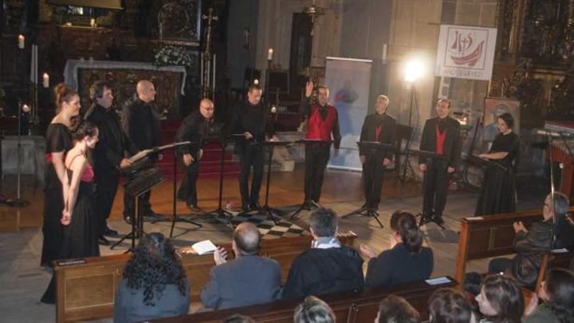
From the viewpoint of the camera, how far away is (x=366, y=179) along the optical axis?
8836 millimetres

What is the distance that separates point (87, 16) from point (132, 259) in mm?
12711

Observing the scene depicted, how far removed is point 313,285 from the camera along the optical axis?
4.12 meters

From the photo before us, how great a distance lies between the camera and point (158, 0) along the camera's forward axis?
15.9m

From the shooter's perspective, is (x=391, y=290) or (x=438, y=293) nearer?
(x=438, y=293)

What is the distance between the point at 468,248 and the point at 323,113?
118 inches

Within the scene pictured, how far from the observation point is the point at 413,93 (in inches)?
454

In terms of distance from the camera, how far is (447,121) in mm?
8445

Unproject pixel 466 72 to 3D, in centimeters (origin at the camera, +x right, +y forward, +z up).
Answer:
(262, 979, 129)

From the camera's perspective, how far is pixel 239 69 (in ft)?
58.4

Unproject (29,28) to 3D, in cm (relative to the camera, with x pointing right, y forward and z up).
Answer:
(-564, 1473, 292)

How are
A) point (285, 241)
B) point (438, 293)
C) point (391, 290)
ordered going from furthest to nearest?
point (285, 241) > point (391, 290) > point (438, 293)

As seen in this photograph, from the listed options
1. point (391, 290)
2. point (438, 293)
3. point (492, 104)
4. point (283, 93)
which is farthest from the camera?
point (283, 93)

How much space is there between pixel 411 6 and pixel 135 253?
885cm

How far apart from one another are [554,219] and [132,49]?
1255 centimetres

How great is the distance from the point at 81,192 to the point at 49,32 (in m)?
10.4

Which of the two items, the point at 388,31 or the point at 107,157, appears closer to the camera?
the point at 107,157

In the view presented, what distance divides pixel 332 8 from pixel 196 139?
6.33 meters

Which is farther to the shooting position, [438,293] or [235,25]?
[235,25]

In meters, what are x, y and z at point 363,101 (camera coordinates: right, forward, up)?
(1.32, 11.57, 1.03)

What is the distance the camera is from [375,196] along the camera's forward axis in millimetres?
8766

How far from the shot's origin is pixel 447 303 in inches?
134

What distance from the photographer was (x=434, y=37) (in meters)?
11.1
